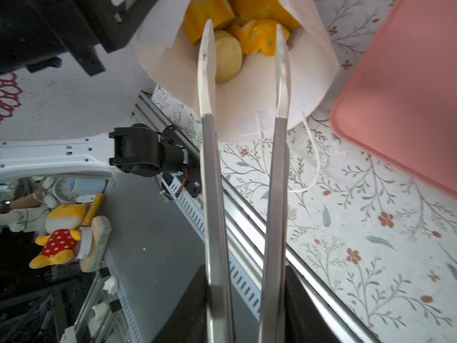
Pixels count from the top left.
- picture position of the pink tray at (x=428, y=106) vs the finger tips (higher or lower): Higher.
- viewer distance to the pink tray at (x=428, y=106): 233 millimeters.
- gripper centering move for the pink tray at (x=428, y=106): Right 225 millimeters and up 44 millimeters.
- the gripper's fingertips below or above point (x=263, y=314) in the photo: Above.
